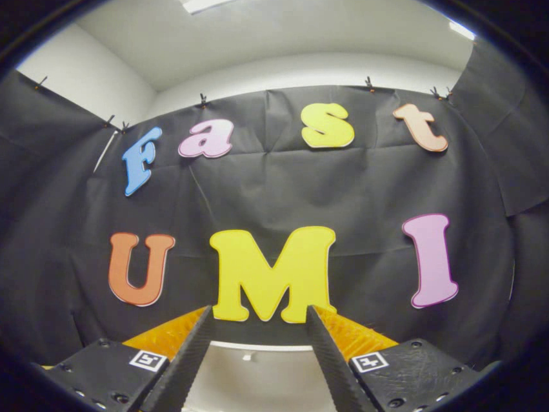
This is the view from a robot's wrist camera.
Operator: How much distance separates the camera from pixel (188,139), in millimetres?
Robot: approximately 765 millimetres
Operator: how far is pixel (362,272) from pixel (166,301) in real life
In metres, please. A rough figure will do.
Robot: approximately 0.58 metres
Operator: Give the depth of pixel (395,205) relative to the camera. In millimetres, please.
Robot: approximately 525 millimetres
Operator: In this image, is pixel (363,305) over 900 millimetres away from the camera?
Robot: no
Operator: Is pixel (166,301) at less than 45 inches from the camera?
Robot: yes
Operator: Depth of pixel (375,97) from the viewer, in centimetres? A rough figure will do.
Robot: approximately 68 centimetres
